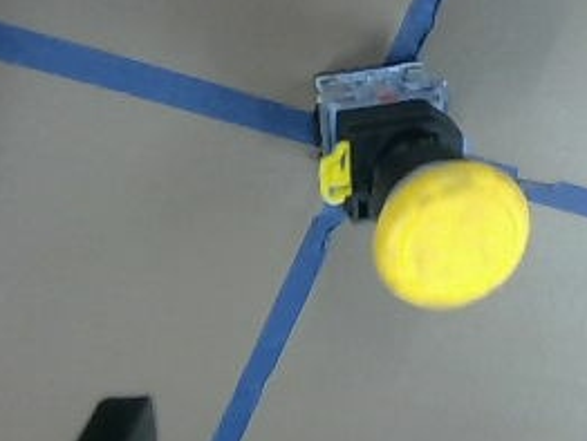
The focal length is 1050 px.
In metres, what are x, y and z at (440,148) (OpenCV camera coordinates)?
(0.036, -0.018, 0.257)

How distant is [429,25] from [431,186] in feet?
0.242

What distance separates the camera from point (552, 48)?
0.302m

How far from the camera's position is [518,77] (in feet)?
0.999

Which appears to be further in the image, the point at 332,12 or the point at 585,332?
the point at 585,332

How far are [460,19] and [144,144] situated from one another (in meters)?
0.094

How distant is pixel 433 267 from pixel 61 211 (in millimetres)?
110

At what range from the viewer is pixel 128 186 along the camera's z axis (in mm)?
294

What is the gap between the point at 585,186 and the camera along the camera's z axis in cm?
33.2

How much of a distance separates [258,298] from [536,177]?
0.094 m

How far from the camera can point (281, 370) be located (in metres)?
0.340

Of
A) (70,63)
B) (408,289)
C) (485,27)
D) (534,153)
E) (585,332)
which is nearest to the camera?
(408,289)

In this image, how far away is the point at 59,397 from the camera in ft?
1.068

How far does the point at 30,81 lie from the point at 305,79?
72 millimetres

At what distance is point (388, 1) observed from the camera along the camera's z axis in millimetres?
282

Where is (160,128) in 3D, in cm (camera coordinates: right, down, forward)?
(-3.6, -2.5, 28.6)

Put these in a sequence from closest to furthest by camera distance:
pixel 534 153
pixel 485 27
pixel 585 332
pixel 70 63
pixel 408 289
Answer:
pixel 408 289 < pixel 70 63 < pixel 485 27 < pixel 534 153 < pixel 585 332

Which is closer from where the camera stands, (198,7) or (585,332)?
(198,7)

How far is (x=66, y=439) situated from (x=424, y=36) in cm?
16.5

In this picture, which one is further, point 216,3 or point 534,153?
point 534,153

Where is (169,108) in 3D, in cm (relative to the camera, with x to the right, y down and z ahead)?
(-3.3, -3.0, 28.4)

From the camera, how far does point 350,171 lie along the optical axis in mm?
267

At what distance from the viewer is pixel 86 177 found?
0.947 ft
